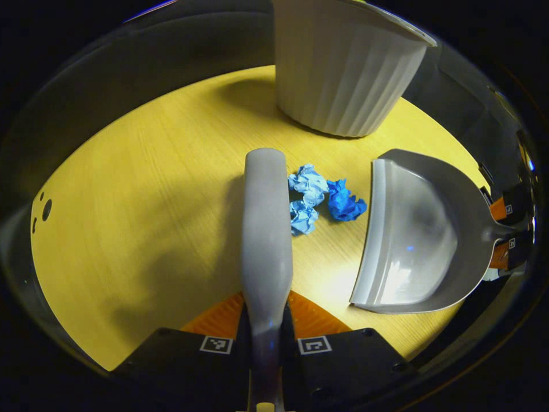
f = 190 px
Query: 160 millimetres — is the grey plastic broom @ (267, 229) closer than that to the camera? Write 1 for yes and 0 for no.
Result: 1
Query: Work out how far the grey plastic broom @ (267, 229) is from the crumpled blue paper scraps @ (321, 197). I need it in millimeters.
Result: 81 millimetres
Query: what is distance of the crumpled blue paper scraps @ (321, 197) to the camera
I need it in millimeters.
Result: 175 millimetres
